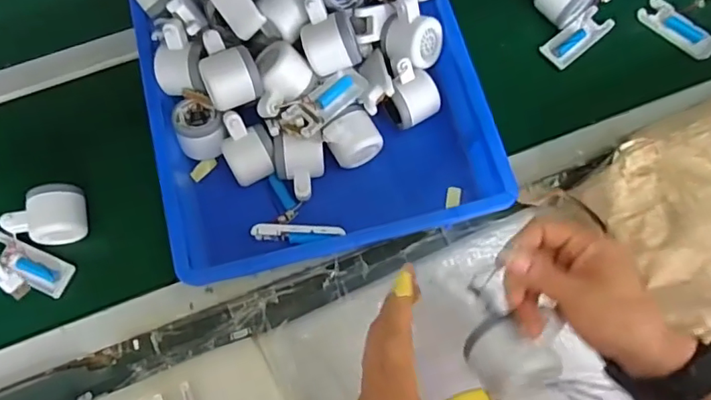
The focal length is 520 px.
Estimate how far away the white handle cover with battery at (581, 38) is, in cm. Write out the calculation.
Opposite edges: (553, 65), (610, 18)
True span ≈ 9.7 cm
Span in pixels = √((610 - 553)² + (65 - 18)²) = 74 px
Depth = focal length · true span / span in pixels = 520 · 9.7 / 74 = 68.2 cm
